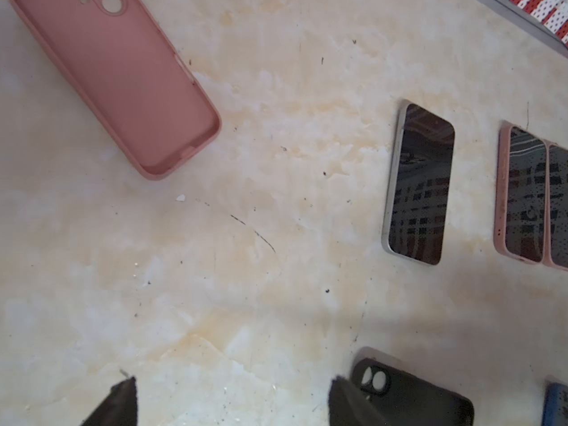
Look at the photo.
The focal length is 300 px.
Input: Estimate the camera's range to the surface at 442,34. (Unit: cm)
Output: 39.4
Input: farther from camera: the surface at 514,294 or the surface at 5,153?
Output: surface at 514,294
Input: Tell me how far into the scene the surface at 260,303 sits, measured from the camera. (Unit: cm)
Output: 23.8
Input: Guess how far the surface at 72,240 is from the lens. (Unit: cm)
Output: 17.7
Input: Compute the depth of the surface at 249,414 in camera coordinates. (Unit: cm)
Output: 22.2
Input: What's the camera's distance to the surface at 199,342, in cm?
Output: 21.0
